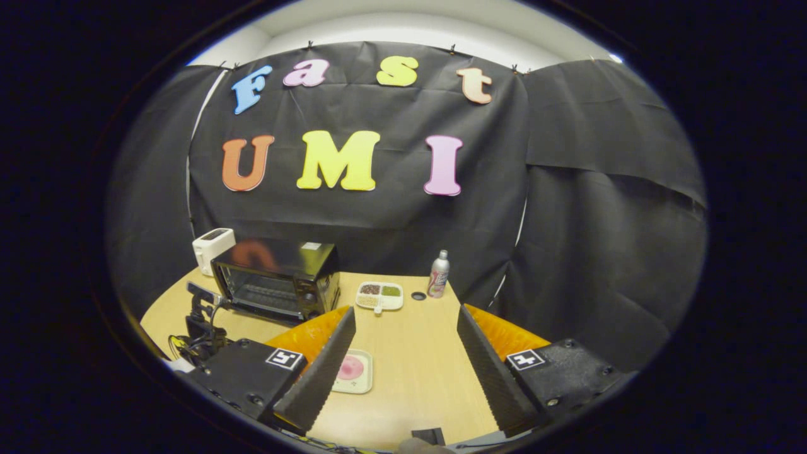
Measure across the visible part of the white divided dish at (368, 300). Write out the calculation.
Physical span: about 15.8 cm
Edge pixels: (356, 297), (403, 297)
Apparent span = 403 - 356 = 47 px
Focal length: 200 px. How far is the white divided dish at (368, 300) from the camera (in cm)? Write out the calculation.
Depth = focal length * physical span / apparent span = 200 * 15.8 / 47 = 67.2 cm
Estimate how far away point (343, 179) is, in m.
0.787
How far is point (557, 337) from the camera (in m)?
0.521
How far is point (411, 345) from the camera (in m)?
0.449
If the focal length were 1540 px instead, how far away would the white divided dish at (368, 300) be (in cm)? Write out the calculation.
Depth = focal length * physical span / apparent span = 1540 * 15.8 / 47 = 517.7 cm
